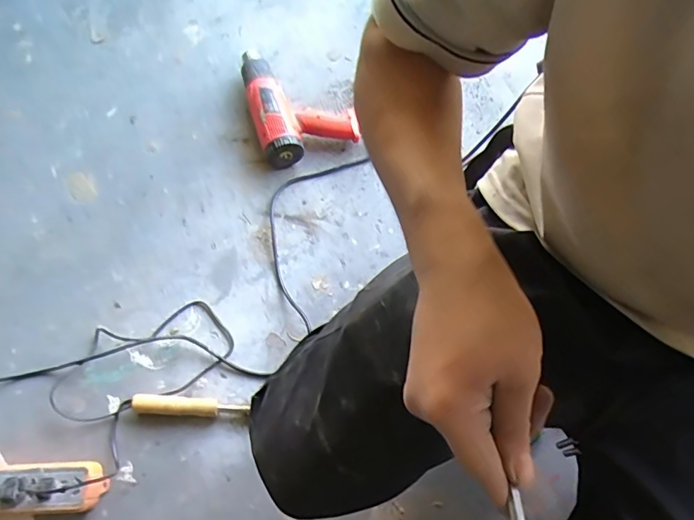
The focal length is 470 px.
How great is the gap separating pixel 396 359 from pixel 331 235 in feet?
1.453

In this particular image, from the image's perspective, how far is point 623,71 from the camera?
250mm

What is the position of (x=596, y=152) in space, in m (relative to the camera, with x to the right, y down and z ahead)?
(0.154, -0.066, 0.291)

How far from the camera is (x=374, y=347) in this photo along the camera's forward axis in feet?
1.381

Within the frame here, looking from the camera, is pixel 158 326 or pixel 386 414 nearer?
pixel 386 414

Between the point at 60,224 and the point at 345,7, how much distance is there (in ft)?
2.270

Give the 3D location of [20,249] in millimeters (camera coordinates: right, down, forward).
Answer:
(-576, -18, 833)

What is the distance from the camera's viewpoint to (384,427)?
0.414 metres

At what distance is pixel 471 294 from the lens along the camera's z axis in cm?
24.3

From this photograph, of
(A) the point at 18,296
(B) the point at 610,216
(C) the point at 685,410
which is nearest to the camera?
(B) the point at 610,216

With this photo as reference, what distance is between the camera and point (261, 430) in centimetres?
45.2

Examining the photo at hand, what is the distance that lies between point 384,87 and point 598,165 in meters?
0.148

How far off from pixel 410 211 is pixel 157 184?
723mm

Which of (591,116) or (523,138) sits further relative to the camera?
(523,138)

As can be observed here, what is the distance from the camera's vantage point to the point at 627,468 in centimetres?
40.6

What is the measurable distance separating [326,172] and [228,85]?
32.3 cm

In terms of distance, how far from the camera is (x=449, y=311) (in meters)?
0.245

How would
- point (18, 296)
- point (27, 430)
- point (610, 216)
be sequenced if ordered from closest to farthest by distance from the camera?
point (610, 216)
point (27, 430)
point (18, 296)

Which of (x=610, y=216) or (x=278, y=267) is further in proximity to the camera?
(x=278, y=267)

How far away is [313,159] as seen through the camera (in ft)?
2.866

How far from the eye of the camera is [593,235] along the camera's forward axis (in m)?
0.352

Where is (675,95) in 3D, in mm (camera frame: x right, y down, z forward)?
(172, -86, 247)

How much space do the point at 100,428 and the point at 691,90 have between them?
79.1 centimetres
